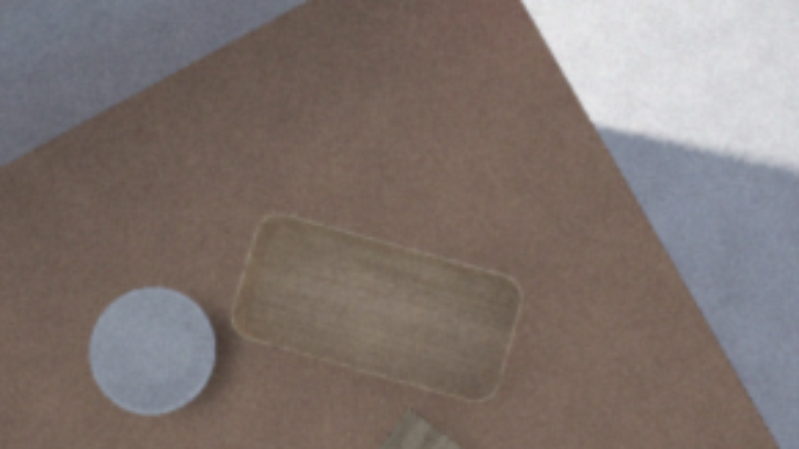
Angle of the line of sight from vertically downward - 11°
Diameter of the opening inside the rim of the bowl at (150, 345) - 96 mm
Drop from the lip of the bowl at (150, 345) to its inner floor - 30 mm
